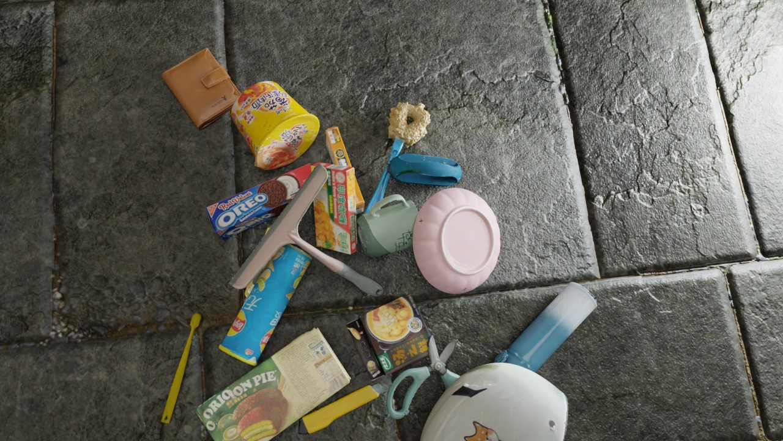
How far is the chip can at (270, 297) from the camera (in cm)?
98.3
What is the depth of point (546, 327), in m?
0.973
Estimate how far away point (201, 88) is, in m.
1.069
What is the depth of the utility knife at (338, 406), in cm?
98.4
